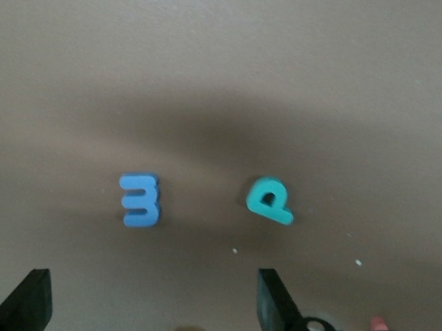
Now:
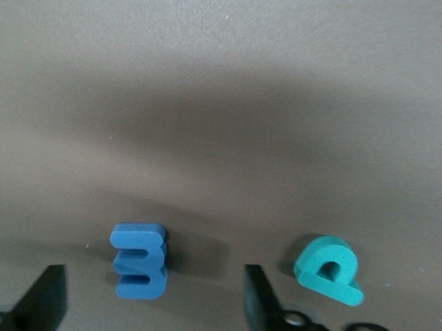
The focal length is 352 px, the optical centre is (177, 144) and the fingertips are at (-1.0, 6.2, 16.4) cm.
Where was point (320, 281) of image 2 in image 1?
[262, 207]
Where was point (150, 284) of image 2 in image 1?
[147, 215]
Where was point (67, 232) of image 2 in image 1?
[89, 180]
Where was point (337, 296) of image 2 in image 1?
[274, 217]
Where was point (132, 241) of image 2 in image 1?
[135, 183]
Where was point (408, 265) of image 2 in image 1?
[323, 196]
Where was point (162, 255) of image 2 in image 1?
[155, 193]
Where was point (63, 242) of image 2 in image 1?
[85, 191]
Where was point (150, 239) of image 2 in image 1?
[147, 182]
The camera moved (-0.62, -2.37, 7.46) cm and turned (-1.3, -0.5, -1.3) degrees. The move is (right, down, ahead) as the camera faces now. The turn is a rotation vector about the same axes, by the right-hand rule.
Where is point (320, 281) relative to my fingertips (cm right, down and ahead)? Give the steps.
Same point in image 1: (262, 207)
Lens distortion: small
Without the rotation = (262, 207) rotated by (1.3, 0.5, 1.3) degrees = (264, 201)
Disparity in y = 201 - 281 = -80 px
Pixels from centre = 201 - 144 = 57 px
Depth = (focal length * move down - pixels from centre * move ahead) / disparity = (352 * (-2.37) - 57 * 7.46) / (-80) = (-834.24 - 425.22) / (-80) = -1259.46 / (-80) = 15.7 cm
Right of the camera = (x - centre x) * depth / focal length = (320 - 177) * 15.7 / 352 = 6.4 cm
Down from the camera = (y - centre y) * depth / focal length = (281 - 144) * 15.7 / 352 = 6.1 cm
From the fingertips = (right, down, depth) - fingertips = (6.4, 6.1, 15.7) - (-1.0, 6.2, 16.4) = (7.4, -0.1, -0.7) cm
If I closed now, would that point be between the fingertips? no
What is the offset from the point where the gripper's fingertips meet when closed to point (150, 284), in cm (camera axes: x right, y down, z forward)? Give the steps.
Same point in image 1: (147, 215)
Lens distortion: small
Without the rotation = (147, 215) rotated by (1.3, 0.5, 1.3) degrees = (149, 206)
Disparity in y = 206 - 284 = -78 px
Pixels from centre = 206 - 144 = 62 px
Depth = (focal length * move down - pixels from centre * move ahead) / disparity = (352 * (-2.37) - 62 * 7.46) / (-78) = (-834.24 - 462.52) / (-78) = -1296.76 / (-78) = 16.6 cm
Right of the camera = (x - centre x) * depth / focal length = (150 - 177) * 16.6 / 352 = -1.3 cm
Down from the camera = (y - centre y) * depth / focal length = (284 - 144) * 16.6 / 352 = 6.6 cm
From the fingertips = (right, down, depth) - fingertips = (-1.3, 6.6, 16.6) - (-1.0, 6.2, 16.4) = (-0.3, 0.4, 0.2) cm
If I closed now, would that point be between the fingertips? yes
